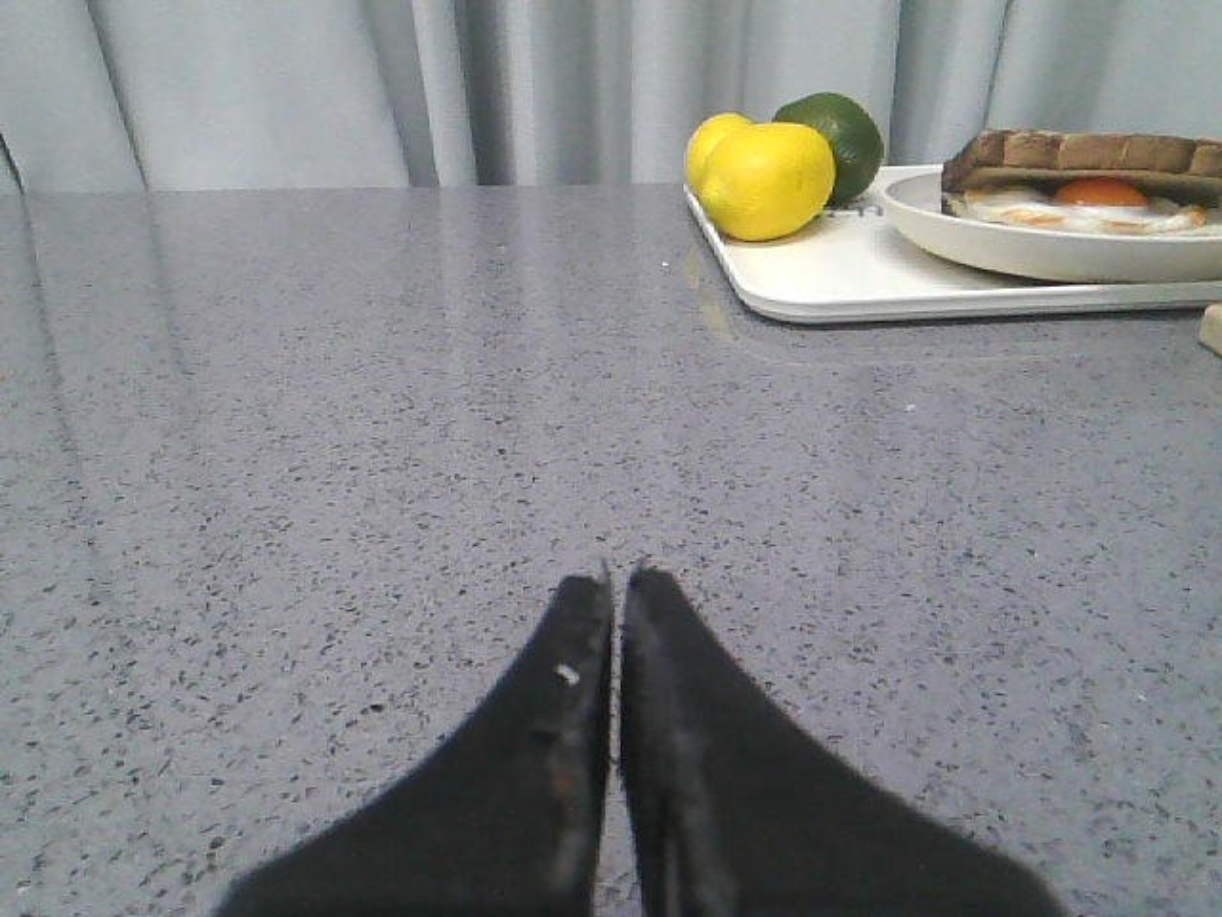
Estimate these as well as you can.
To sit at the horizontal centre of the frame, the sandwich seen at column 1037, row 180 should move left.
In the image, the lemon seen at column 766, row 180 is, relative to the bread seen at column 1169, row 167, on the left.
